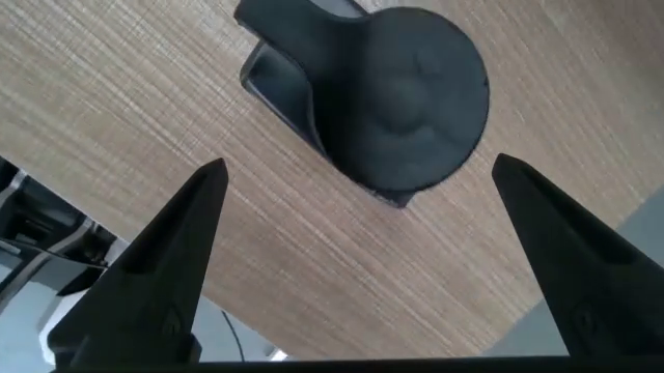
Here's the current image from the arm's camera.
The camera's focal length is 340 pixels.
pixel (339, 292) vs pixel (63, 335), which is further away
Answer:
pixel (339, 292)
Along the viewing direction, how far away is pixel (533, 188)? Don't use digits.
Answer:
ten centimetres
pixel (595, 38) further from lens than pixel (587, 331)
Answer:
yes
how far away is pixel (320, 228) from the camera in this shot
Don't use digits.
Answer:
twenty-two centimetres
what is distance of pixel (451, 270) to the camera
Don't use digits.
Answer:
twenty-four centimetres
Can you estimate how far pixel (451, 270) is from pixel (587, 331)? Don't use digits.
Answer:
seventeen centimetres
